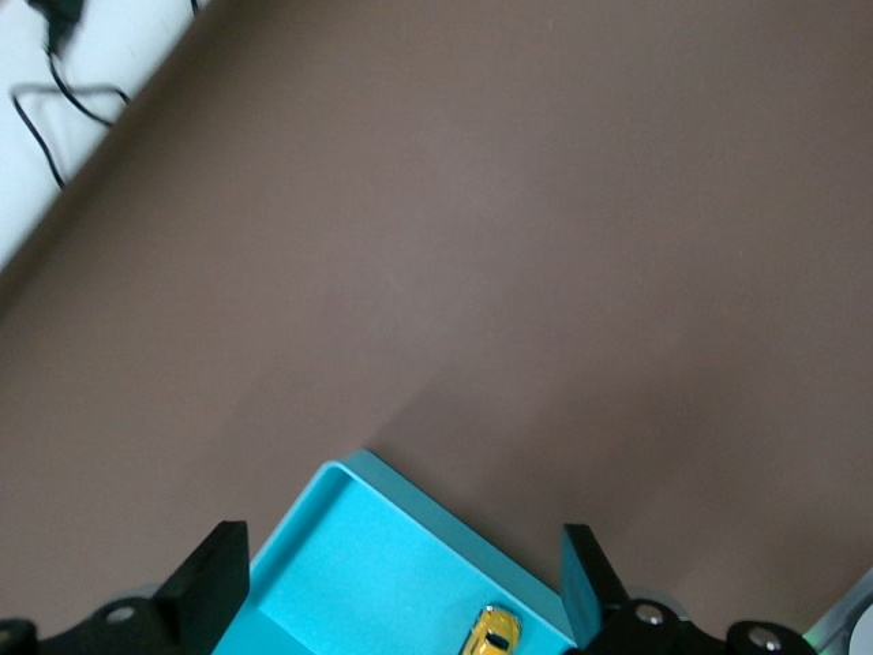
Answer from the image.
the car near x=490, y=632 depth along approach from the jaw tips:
33.4cm.
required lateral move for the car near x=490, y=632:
Right.
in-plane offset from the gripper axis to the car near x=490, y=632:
Right: 5.9cm and down: 26.4cm.
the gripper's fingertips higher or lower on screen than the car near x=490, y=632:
Higher.
